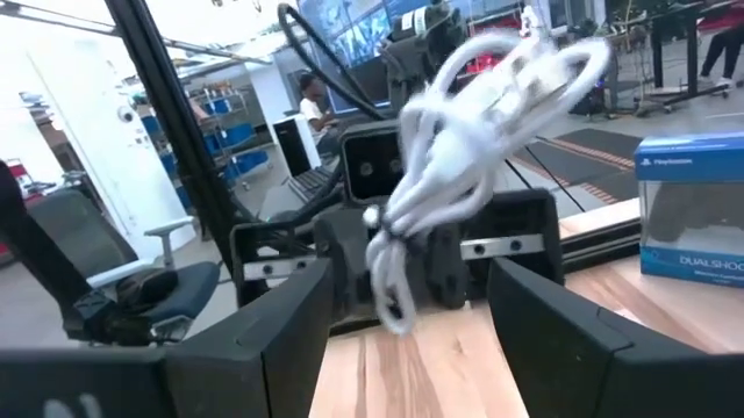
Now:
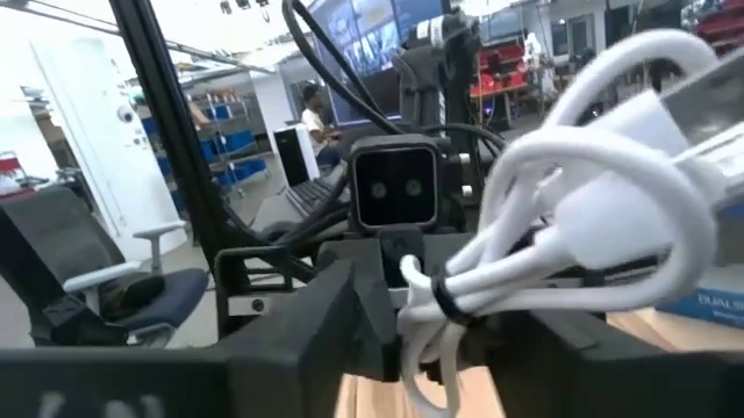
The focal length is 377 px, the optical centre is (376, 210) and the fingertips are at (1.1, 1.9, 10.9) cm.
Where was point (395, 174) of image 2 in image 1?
[380, 155]
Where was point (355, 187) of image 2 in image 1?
[345, 167]
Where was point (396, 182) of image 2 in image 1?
[382, 162]
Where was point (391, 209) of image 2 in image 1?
[377, 185]
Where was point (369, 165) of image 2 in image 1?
[356, 148]
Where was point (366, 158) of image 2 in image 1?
[353, 142]
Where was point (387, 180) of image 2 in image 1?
[373, 160]
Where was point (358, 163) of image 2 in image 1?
[347, 146]
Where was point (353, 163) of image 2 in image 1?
[343, 146]
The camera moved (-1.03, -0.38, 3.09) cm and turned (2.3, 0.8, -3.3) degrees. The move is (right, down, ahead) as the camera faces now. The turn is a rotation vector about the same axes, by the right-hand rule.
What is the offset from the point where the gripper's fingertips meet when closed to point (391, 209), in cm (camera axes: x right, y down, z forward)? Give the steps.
Match in image 1: (377, 185)
Lens distortion: small
Without the rotation = (377, 185) rotated by (-2.3, -0.8, 3.3) degrees = (373, 200)
Parallax in x = 373 - 391 = -18 px
Pixels from centre = 373 - 376 = -3 px
Depth = (focal length * move right - pixels from centre * move ahead) / parallax = (377 * (-1.03) - (-3) * 3.09) / (-18) = (-388.31 - (-9.27)) / (-18) = -379.04 / (-18) = 21.1 cm
Right of the camera = (x - centre x) * depth / focal length = (391 - 376) * 21.1 / 377 = 0.8 cm
Down from the camera = (y - centre y) * depth / focal length = (209 - 210) * 21.1 / 377 = -0.1 cm
Offset = (right, down, depth) - fingertips = (0.8, -0.1, 21.1) - (1.1, 1.9, 10.9) = (-0.3, -2.0, 10.2) cm
If I closed now, would that point be between the fingertips? no
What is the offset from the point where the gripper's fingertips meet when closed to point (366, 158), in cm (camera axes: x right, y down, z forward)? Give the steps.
Match in image 1: (353, 142)
Lens distortion: small
Without the rotation = (353, 142) rotated by (-2.3, -0.8, 3.3) degrees = (351, 156)
Parallax in x = 351 - 366 = -15 px
Pixels from centre = 351 - 376 = -25 px
Depth = (focal length * move right - pixels from centre * move ahead) / parallax = (377 * (-1.03) - (-25) * 3.09) / (-15) = (-388.31 - (-77.25)) / (-15) = -311.06 / (-15) = 20.7 cm
Right of the camera = (x - centre x) * depth / focal length = (366 - 376) * 20.7 / 377 = -0.5 cm
Down from the camera = (y - centre y) * depth / focal length = (158 - 210) * 20.7 / 377 = -2.9 cm
Offset = (right, down, depth) - fingertips = (-0.5, -2.9, 20.7) - (1.1, 1.9, 10.9) = (-1.6, -4.8, 9.8) cm
If I closed now, would that point be between the fingertips? no
